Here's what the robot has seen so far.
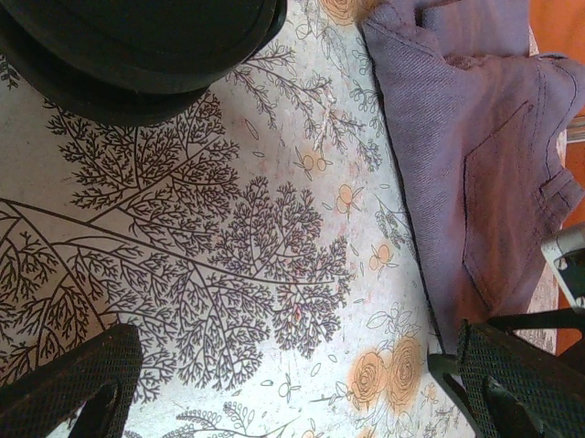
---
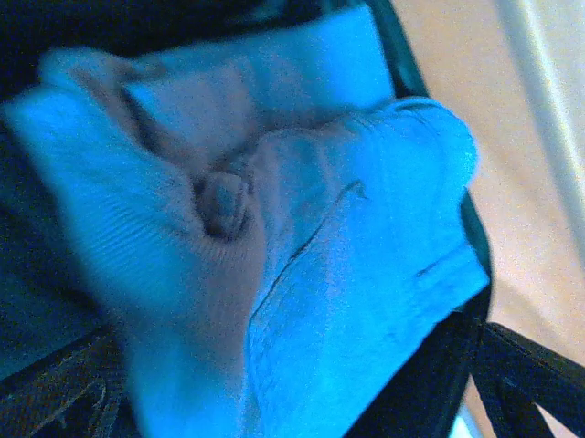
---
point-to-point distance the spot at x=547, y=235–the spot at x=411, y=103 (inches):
7.5
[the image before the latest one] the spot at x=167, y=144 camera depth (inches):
4.5
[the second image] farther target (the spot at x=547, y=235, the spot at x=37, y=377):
spot at x=547, y=235
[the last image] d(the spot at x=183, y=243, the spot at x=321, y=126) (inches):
5.0
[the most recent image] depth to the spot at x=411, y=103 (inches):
9.5
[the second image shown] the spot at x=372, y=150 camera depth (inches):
8.2
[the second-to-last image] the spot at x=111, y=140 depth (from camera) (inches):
4.0
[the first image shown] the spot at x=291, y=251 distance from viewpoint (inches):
6.0
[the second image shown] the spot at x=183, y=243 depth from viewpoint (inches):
4.7
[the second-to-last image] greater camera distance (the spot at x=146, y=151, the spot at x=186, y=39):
spot at x=146, y=151
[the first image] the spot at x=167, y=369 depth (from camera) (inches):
4.4
